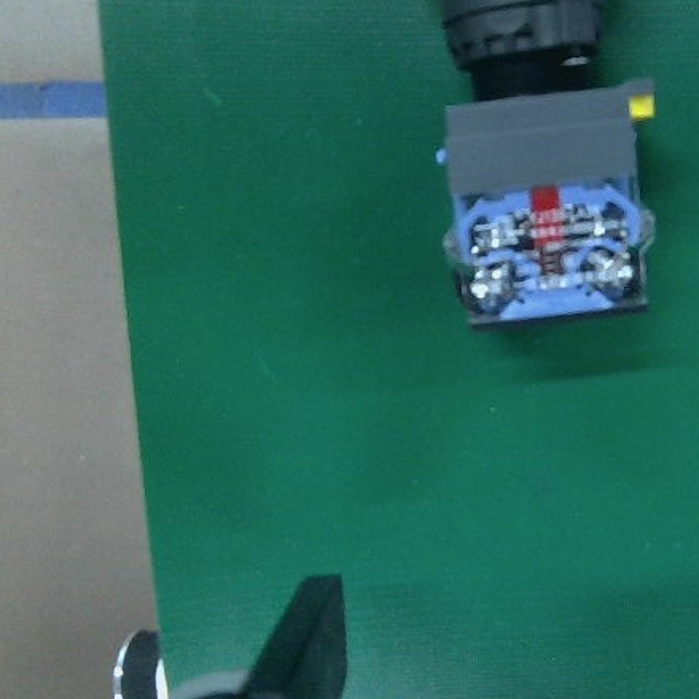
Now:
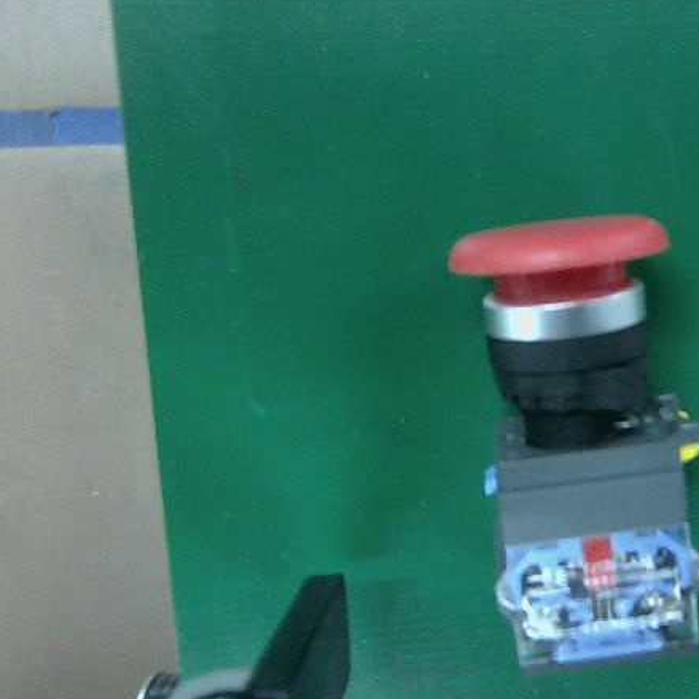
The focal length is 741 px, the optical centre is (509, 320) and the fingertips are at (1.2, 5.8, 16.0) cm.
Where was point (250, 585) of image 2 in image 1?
[236, 560]
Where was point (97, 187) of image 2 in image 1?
[86, 159]
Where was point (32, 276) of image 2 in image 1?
[22, 245]
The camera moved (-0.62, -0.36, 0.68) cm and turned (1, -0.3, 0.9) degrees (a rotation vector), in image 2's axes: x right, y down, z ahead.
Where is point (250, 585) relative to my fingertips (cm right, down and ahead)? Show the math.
In image 1: (236, 560)
Lens distortion: small
Corrected for the turn = (236, 560) rotated by (-1, 0.3, -0.9) degrees = (243, 578)
Parallax in x = 243 - 250 = -7 px, too small to triangulate
Depth ≈ 15.0 cm
Right of the camera = (x - centre x) · depth / focal length = (250 - 509) · 15.0 / 741 = -5.2 cm
Down from the camera = (y - centre y) · depth / focal length = (585 - 320) · 15.0 / 741 = 5.4 cm
From the fingertips = (right, down, depth) - fingertips = (-5.2, 5.4, 15.0) - (1.2, 5.8, 16.0) = (-6.4, -0.4, -1.0) cm
Between the fingers? no
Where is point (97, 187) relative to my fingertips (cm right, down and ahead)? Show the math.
In image 1: (86, 159)
Lens distortion: small
Corrected for the turn = (86, 159) rotated by (-1, 0.3, -0.9) degrees = (90, 180)
Parallax in x = 90 - 97 = -7 px, too small to triangulate
Depth ≈ 21.0 cm
Right of the camera = (x - centre x) · depth / focal length = (97 - 509) · 21.0 / 741 = -11.7 cm
Down from the camera = (y - centre y) · depth / focal length = (187 - 320) · 21.0 / 741 = -3.8 cm
From the fingertips = (right, down, depth) - fingertips = (-11.7, -3.8, 21.0) - (1.2, 5.8, 16.0) = (-12.9, -9.6, 5.0) cm
Between the fingers? no
